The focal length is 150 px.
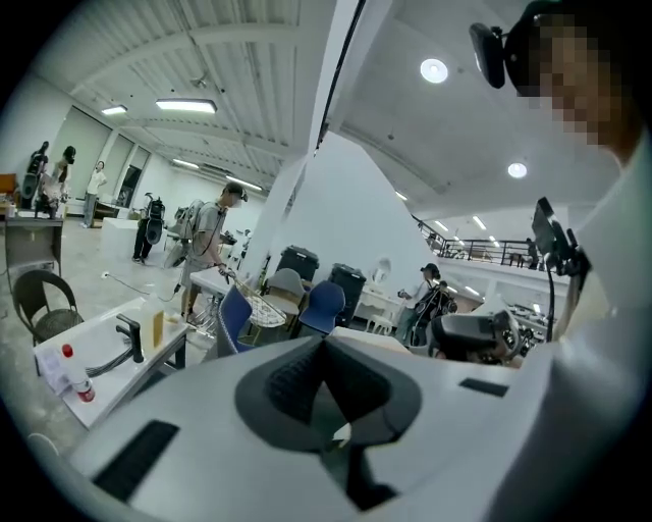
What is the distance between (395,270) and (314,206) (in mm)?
2243

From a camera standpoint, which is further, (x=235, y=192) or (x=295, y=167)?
(x=295, y=167)

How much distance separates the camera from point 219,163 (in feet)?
10.647

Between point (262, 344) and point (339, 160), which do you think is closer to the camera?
point (262, 344)

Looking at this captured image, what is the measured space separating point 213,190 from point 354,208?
428.4cm

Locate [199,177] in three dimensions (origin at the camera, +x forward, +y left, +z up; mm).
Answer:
(3650, 3845, 2610)

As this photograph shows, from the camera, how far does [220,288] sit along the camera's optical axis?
121.3 cm

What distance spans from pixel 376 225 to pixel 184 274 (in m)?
3.250

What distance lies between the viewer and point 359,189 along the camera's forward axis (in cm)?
293.6

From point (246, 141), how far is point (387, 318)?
4275 mm

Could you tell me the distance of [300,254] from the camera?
213.3 cm

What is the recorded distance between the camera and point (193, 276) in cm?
114.8

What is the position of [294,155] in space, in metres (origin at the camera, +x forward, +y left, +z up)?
(1.835, 0.385, 1.452)

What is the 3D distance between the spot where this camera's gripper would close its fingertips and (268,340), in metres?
1.766

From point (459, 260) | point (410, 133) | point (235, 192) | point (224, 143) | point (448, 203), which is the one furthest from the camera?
point (448, 203)

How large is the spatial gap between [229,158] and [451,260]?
299.03 inches

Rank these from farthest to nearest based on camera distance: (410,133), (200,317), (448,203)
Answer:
1. (448,203)
2. (410,133)
3. (200,317)

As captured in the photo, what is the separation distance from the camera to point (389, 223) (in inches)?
123.03

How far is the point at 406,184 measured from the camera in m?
6.062

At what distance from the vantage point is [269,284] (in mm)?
1696

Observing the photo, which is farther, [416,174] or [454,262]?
[416,174]

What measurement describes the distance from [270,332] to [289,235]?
1760mm

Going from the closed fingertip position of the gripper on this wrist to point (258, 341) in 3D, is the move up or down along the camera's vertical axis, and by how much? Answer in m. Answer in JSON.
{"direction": "down", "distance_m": 0.788}

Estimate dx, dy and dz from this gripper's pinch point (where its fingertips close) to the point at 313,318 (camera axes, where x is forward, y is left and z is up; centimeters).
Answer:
(149.9, 11.6, -56.3)

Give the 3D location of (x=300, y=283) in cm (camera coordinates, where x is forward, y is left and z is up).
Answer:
(184.0, 28.1, -26.8)

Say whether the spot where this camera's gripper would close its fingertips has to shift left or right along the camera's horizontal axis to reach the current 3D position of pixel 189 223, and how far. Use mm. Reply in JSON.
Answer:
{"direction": "left", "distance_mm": 1345}

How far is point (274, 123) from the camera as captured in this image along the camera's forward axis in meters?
1.658
